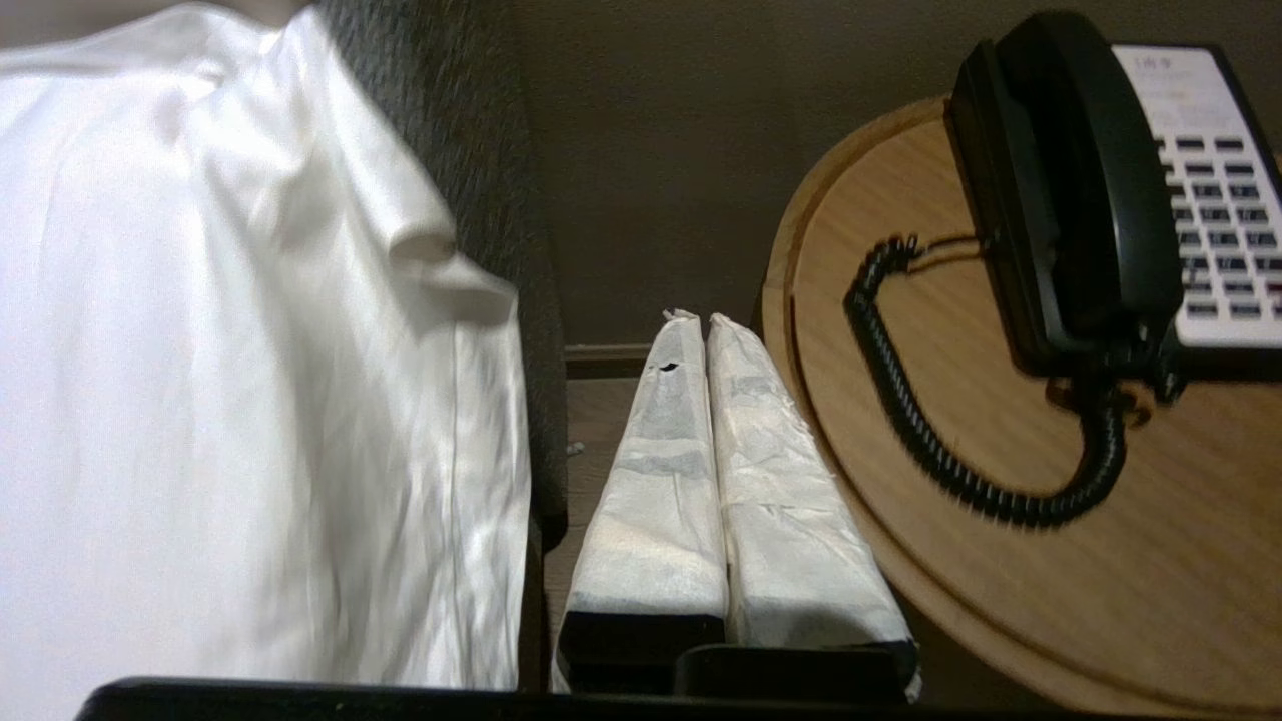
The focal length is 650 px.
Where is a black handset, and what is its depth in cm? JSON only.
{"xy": [1119, 171], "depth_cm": 32.1}
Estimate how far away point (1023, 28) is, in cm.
38.4
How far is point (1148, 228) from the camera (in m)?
0.312
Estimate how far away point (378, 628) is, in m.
0.258
